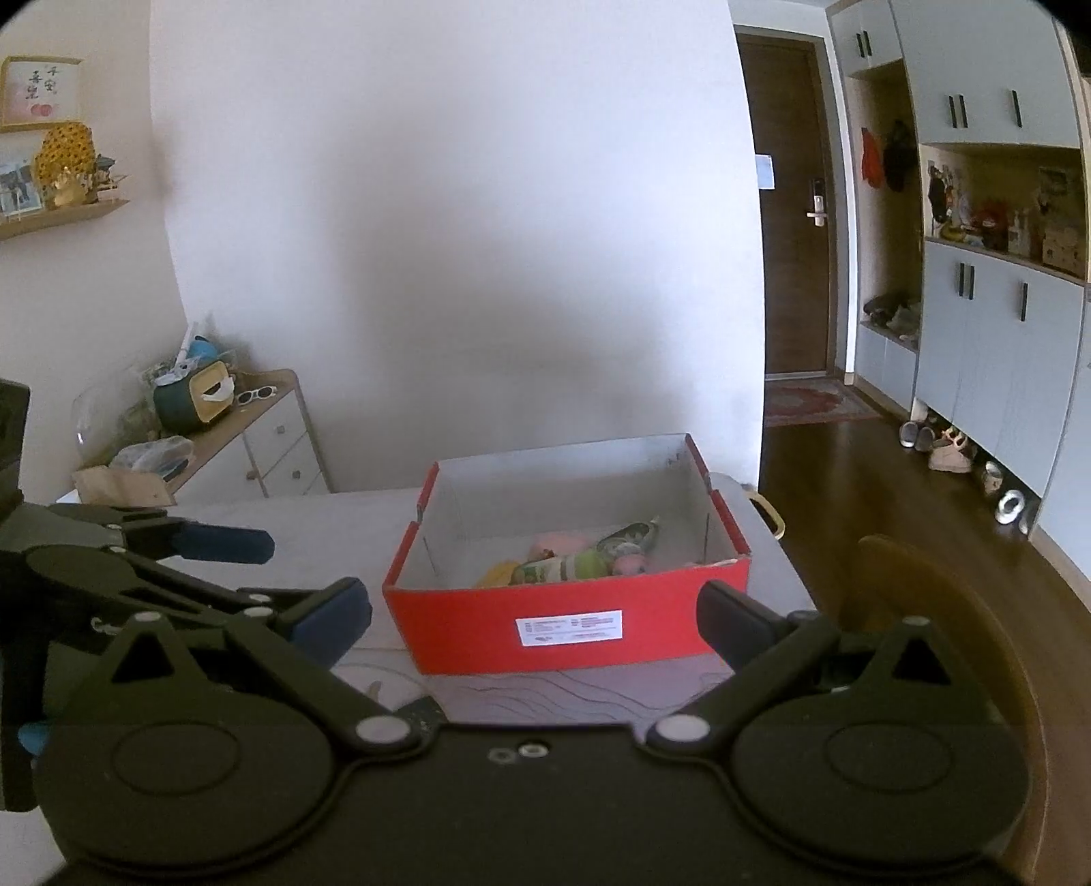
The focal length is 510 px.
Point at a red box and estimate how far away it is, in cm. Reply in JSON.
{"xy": [483, 509], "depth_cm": 56.8}
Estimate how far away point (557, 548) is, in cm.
51.2
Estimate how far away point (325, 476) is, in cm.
143.1
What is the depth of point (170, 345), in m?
1.149
